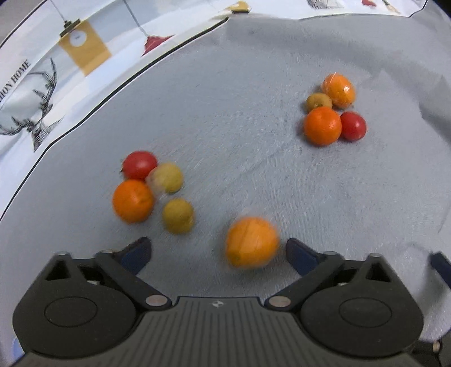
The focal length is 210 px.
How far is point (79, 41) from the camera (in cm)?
21.9
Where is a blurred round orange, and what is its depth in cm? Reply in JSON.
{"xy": [251, 242], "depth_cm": 12.9}
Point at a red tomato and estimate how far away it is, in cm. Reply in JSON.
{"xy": [353, 126], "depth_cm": 16.0}
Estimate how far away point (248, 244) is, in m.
0.130
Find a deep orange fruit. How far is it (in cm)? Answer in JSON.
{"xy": [133, 201], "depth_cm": 15.8}
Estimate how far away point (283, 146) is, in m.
0.177
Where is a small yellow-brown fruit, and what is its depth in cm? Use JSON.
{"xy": [318, 102], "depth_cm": 17.5}
